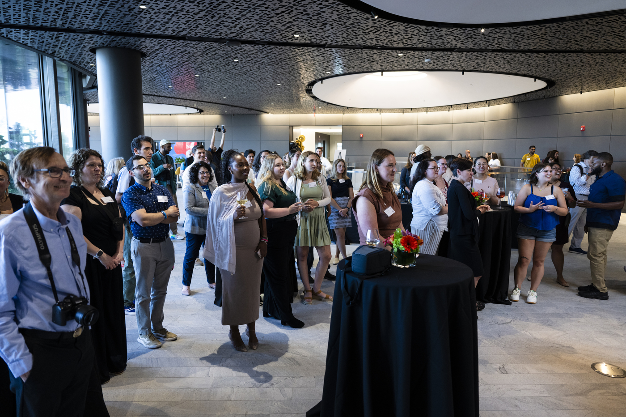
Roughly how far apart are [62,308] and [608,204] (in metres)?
5.28

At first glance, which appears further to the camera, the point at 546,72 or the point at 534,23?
the point at 546,72

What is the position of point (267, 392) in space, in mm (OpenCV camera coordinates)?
(-311, 1259, 2545)

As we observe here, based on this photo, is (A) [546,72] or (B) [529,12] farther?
(A) [546,72]

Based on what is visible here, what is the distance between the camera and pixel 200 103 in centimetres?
1534

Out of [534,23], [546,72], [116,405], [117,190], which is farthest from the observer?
[546,72]

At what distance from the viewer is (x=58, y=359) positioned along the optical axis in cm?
145

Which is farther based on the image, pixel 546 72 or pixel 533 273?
pixel 546 72

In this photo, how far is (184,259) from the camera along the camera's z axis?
4312mm

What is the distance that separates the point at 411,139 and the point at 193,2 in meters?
14.6

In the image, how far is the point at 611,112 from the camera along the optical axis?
452 inches

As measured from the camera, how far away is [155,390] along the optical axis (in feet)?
8.38

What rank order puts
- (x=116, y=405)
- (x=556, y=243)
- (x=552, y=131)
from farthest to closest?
1. (x=552, y=131)
2. (x=556, y=243)
3. (x=116, y=405)

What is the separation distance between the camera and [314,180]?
4191 mm

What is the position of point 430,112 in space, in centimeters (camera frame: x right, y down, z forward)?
(553, -450, 1741)

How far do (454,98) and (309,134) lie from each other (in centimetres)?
974

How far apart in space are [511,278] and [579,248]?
8.41ft

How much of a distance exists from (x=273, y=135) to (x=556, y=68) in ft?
44.6

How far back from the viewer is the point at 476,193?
417 cm

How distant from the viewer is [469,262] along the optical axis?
140 inches

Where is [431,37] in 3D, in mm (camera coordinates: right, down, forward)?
(2055, -2964, 6445)

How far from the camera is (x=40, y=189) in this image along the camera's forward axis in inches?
55.7

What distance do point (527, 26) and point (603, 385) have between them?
5253 mm
